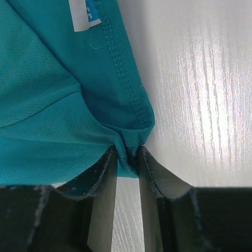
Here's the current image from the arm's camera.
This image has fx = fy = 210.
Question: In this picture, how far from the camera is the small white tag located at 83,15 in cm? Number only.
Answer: 11.2

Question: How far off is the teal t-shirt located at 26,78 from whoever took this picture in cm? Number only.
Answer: 13.9

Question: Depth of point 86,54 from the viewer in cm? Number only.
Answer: 13.4

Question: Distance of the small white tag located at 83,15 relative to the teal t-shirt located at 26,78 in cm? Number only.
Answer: 5.9

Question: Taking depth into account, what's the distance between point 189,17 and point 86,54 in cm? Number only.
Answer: 6.8

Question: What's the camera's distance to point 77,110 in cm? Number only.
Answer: 14.6

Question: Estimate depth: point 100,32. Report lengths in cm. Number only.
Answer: 12.5

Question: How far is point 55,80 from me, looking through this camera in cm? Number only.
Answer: 14.0

